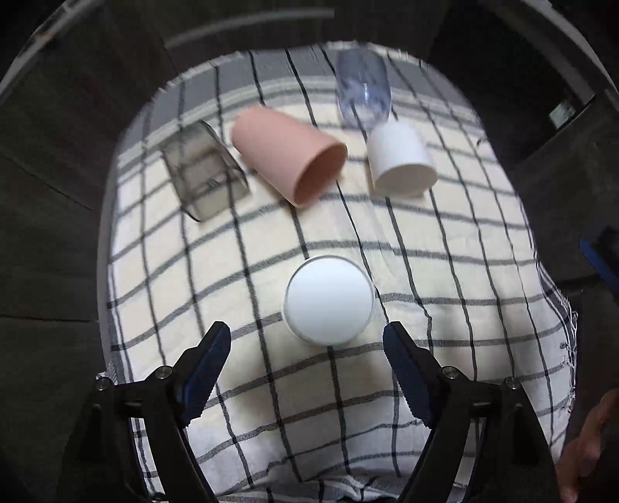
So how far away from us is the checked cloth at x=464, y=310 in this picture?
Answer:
21.6 centimetres
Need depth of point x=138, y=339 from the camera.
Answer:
20.7 centimetres
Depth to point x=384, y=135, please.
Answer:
19.6 centimetres
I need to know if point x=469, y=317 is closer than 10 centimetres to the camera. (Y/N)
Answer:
N
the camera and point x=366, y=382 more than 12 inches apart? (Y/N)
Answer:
N
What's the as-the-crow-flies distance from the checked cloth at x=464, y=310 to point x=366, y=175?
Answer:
18.6 centimetres
